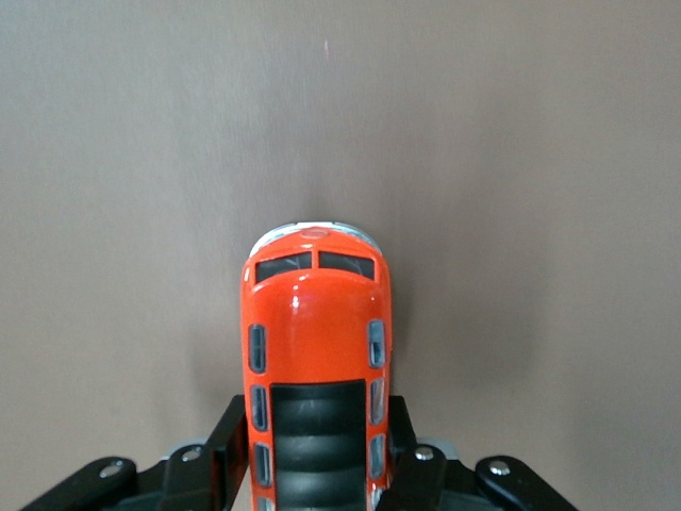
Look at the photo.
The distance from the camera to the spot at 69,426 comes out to 16.6 cm.
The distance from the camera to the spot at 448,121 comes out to 15.9 cm.
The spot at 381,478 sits 12.1 cm from the camera.
